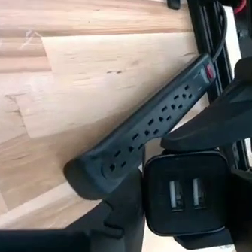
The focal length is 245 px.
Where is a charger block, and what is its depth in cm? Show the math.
Position in the image: (185, 194)
Endpoints: (185, 153), (185, 235)
Size in the image = 235 - 153 = 82 px
Actual size ~ 3.1 cm
Depth = focal length * actual size / size in the image = 245 * 3.1 / 82 = 9.3 cm
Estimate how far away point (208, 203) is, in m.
0.090
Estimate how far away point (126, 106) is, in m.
0.291
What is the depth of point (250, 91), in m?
0.123
